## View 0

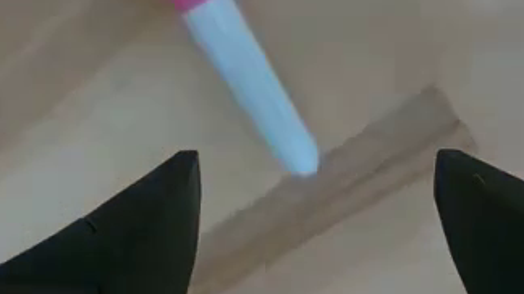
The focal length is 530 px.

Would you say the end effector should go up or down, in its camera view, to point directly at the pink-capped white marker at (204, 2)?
up
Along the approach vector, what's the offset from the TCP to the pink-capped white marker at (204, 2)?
roughly 2 cm
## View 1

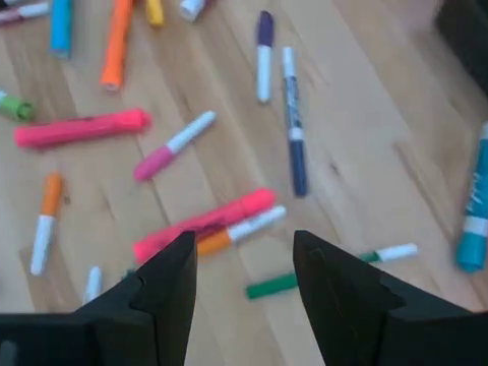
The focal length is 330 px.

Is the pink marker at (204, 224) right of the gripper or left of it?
left
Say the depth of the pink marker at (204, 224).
roughly 26 cm
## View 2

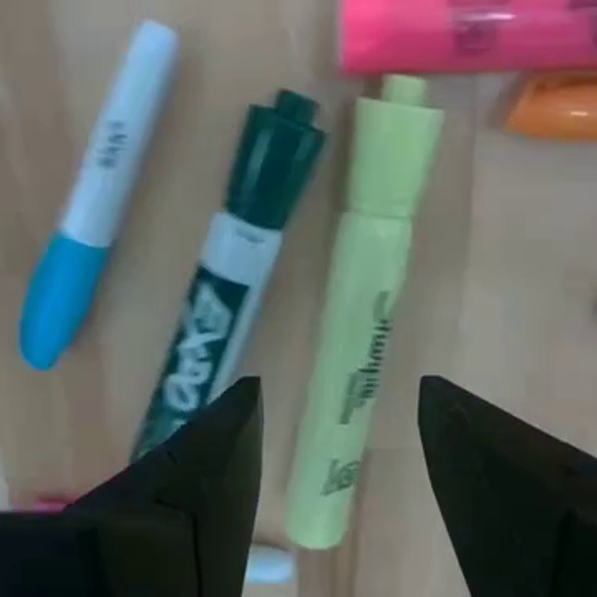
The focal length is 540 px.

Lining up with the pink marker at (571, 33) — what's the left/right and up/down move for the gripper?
right: 4 cm; up: 7 cm
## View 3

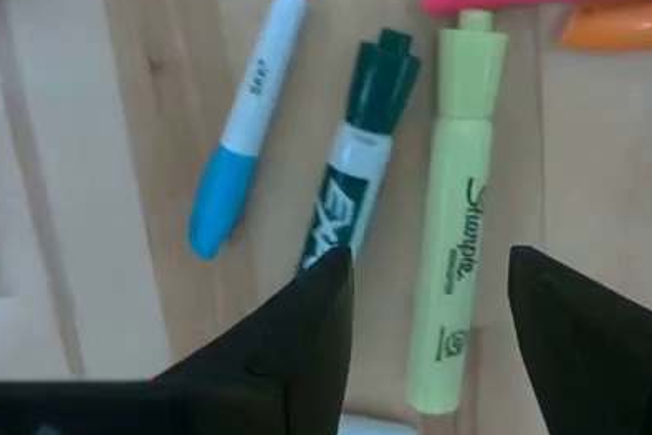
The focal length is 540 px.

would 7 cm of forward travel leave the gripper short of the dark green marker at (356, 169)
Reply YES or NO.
NO
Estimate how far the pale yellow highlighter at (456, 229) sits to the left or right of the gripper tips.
right: 1 cm
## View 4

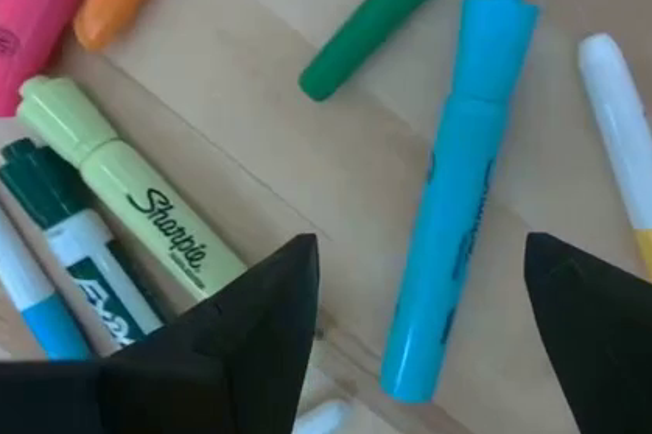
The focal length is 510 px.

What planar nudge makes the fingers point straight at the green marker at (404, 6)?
left: 0 cm; up: 5 cm
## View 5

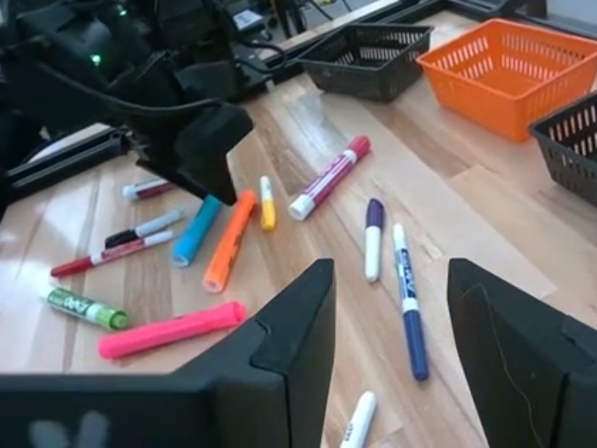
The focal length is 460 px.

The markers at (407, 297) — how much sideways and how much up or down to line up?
right: 3 cm; down: 12 cm
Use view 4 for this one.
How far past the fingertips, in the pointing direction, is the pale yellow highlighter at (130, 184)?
roughly 4 cm
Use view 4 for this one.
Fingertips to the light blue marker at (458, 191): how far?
roughly 3 cm
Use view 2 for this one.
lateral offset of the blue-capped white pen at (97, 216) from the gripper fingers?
left: 5 cm
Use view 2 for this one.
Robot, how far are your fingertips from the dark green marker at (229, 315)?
roughly 3 cm
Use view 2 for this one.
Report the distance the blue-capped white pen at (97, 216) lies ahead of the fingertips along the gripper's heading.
roughly 3 cm
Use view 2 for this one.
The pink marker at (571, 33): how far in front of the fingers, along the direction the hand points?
roughly 2 cm
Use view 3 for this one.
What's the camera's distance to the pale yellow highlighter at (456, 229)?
roughly 15 cm
